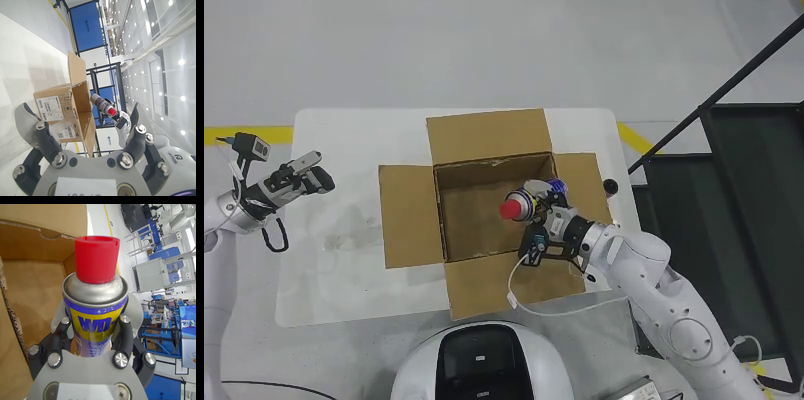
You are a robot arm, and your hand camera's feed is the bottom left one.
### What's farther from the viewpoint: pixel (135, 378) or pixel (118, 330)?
pixel (118, 330)

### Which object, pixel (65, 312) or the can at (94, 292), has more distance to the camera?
pixel (65, 312)

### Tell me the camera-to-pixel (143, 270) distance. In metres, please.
3.11

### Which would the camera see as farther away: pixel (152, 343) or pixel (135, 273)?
pixel (135, 273)

